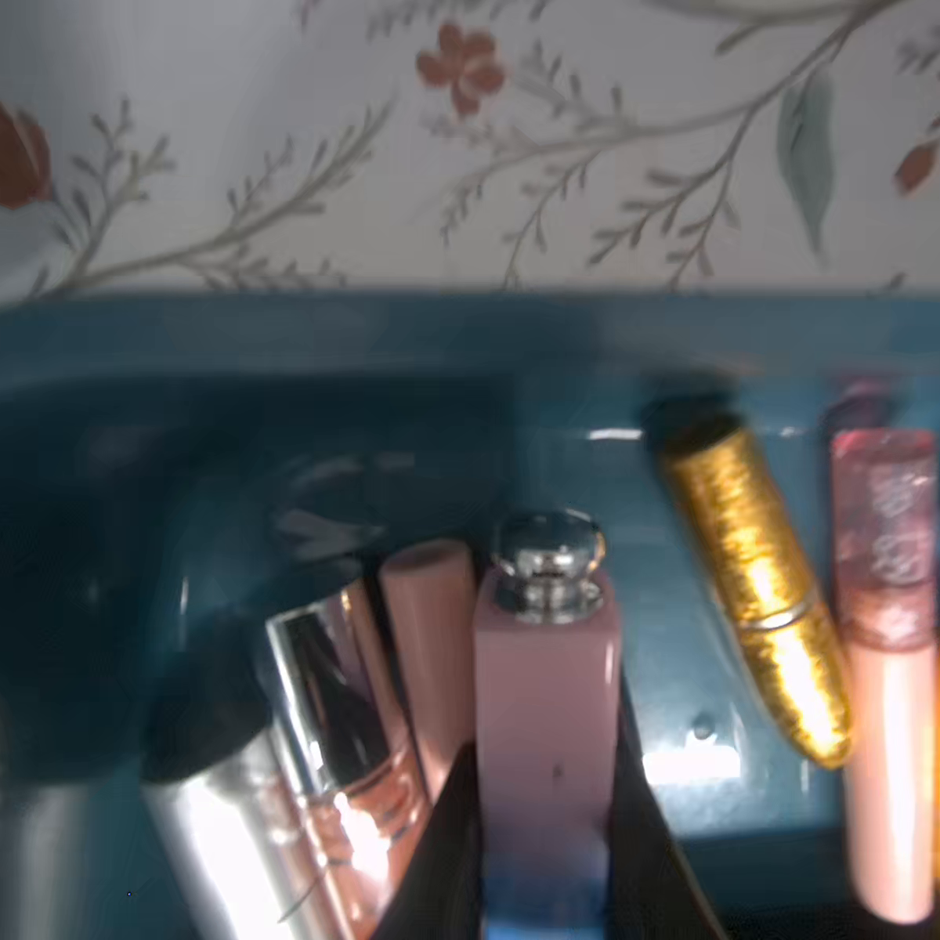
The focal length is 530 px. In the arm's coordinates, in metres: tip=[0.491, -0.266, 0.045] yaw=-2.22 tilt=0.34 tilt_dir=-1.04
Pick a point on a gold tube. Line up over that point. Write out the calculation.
Gold tube: pixel (756, 594)
Where the gripper would land: (540, 768)
Offset right in the image ≈ 0.041 m
Offset up in the image ≈ 0.029 m
Image right, in the arm's axes = (cos(yaw), sin(yaw)) = (cos(-2.22), sin(-2.22)) = (-0.605, -0.797)
Image up, in the arm's axes = (-sin(yaw), cos(yaw)) = (0.797, -0.605)
Move = offset right * image right + offset up * image up = 0.041 * (-0.605, -0.797) + 0.029 * (0.797, -0.605) = (-0.002, -0.050) m
Goal = tip + move = (0.491, -0.266) + (-0.002, -0.050) = (0.489, -0.316) m
Distance to move = sqrt((-0.002)^2 + (-0.050)^2) = 0.050 m
Already lined up (within 0.02 m)? 0.050 >= 0.02, so no
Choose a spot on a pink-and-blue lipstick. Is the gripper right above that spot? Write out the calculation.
Pink-and-blue lipstick: pixel (544, 676)
Where the gripper would land: (540, 768)
Offset right in the image ≈ -0.002 m
Offset up in the image ≈ 0.029 m
Image right, in the arm's axes = (cos(yaw), sin(yaw)) = (cos(-2.22), sin(-2.22)) = (-0.605, -0.797)
Image up, in the arm's axes = (-sin(yaw), cos(yaw)) = (0.797, -0.605)
Move = offset right * image right + offset up * image up = -0.002 * (-0.605, -0.797) + 0.029 * (0.797, -0.605) = (0.024, -0.016) m
Goal = tip + move = (0.491, -0.266) + (0.024, -0.016) = (0.515, -0.282) m
Distance to move = sqrt(0.024^2 + (-0.016)^2) = 0.029 m
Lined up (within 0.02 m)? 0.029 >= 0.02, so no
